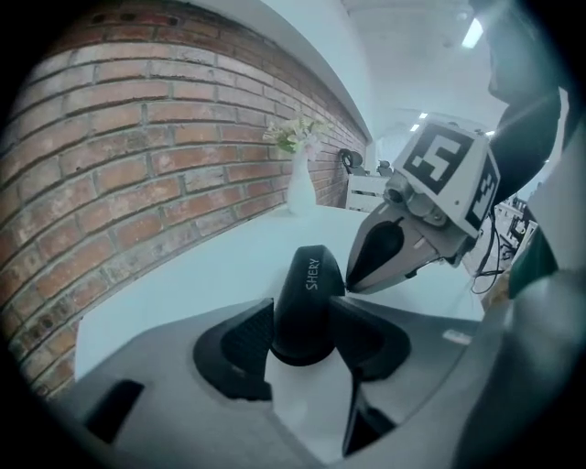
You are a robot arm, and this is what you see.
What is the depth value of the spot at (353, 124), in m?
~1.293 m

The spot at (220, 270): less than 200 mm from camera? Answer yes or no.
No

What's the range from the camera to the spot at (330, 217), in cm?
~44.8 cm

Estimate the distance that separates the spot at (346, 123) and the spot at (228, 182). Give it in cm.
~135.9 cm

